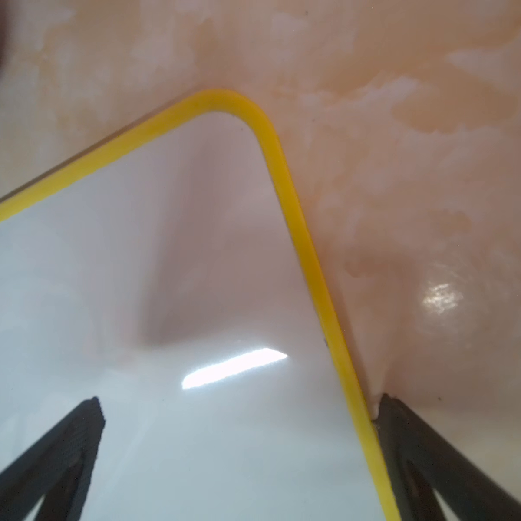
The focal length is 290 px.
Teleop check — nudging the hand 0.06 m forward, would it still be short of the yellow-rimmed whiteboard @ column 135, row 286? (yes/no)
no
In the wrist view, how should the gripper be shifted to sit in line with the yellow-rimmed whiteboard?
left by 0.039 m, then up by 0.027 m
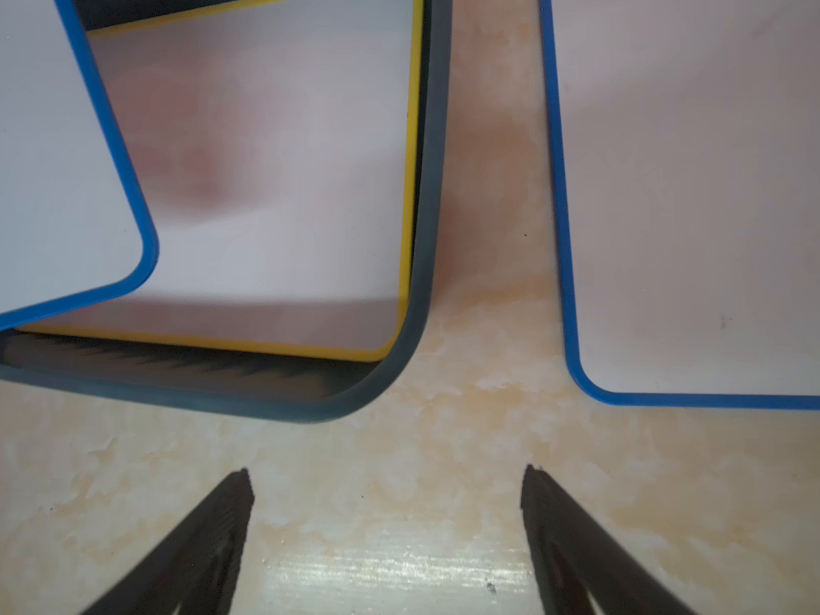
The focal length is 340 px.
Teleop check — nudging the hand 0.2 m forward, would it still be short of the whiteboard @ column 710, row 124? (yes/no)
no
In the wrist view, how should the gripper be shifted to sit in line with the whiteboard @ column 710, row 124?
right by 0.164 m, then up by 0.085 m
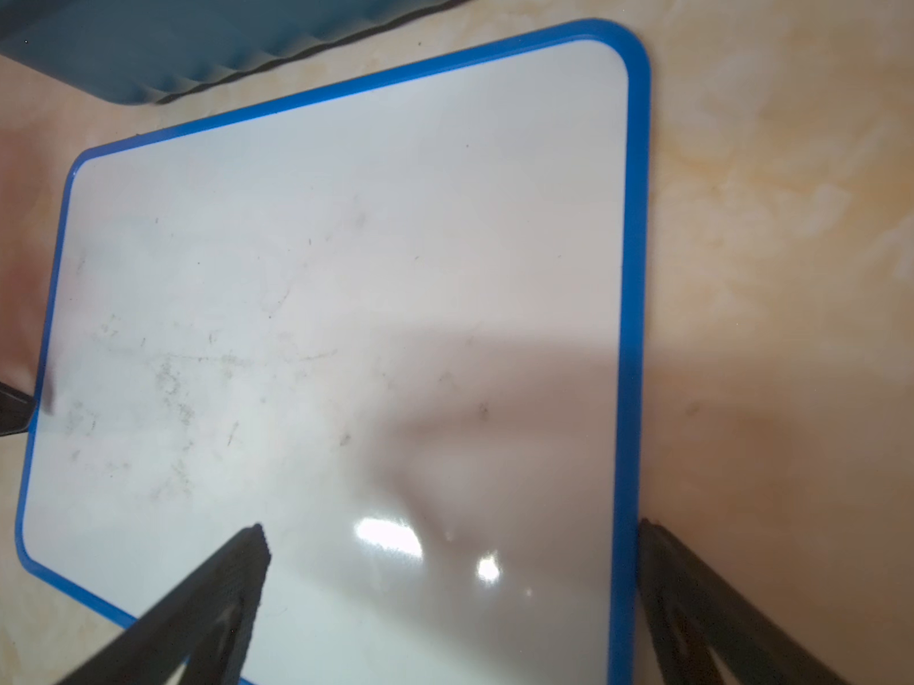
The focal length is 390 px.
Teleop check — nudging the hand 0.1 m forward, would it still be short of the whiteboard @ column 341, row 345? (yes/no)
no
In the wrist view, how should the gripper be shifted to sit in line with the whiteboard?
left by 0.038 m, then up by 0.022 m
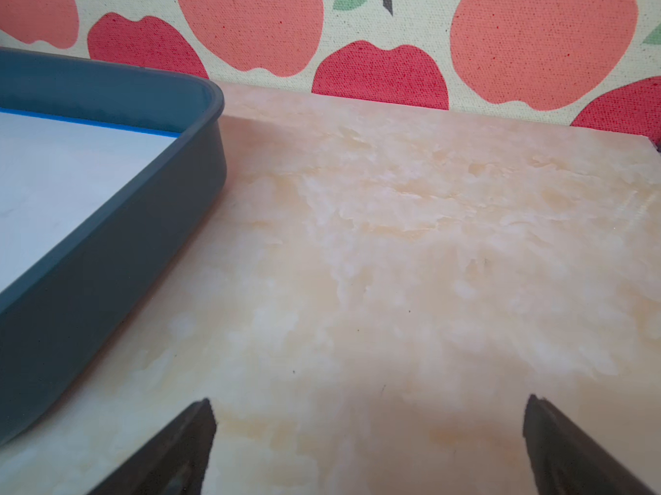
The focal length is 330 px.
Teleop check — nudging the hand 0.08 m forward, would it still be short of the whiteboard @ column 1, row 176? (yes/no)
yes
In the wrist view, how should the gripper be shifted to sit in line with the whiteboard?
left by 0.269 m, then up by 0.019 m
